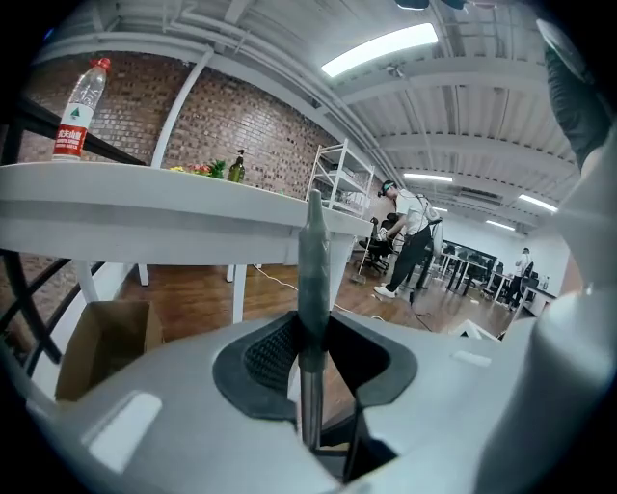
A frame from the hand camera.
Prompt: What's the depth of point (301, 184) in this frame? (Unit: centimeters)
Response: Roughly 222.3 cm.

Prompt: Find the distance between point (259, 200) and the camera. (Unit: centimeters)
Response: About 9.6 cm from the camera.

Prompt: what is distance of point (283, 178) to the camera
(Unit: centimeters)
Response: Depth: 199.0 cm.

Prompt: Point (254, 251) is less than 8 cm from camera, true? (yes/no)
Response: no

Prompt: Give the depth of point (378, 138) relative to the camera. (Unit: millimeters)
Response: The camera is 2604 mm from point (378, 138).

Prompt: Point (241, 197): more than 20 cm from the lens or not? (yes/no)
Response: no

